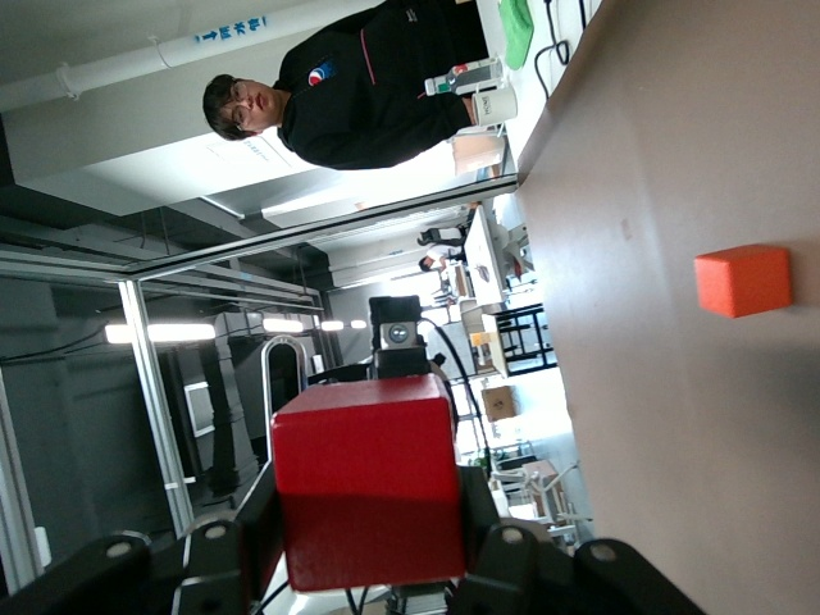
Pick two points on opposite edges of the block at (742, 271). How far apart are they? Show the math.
Physical span ≈ 6.0 cm
Edge pixels: (740, 246), (747, 314)
Span in the image = √((747 - 740)² + (314 - 246)²) = 68 px
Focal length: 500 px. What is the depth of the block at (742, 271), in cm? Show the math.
Depth = focal length · physical span / span in the image = 500 · 6.0 / 68 = 44.1 cm
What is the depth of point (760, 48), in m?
0.38
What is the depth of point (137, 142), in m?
2.76
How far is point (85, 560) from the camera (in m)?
0.10
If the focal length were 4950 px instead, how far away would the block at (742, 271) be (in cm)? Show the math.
Depth = focal length · physical span / span in the image = 4950 · 6.0 / 68 = 436.8 cm
